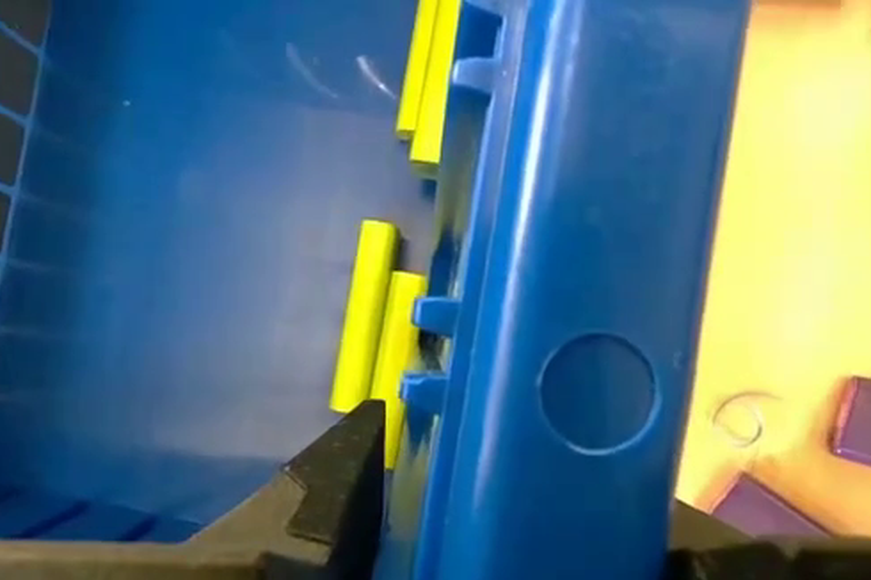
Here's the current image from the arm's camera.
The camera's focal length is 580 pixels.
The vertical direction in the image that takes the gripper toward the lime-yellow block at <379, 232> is up.
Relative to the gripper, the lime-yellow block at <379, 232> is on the left.
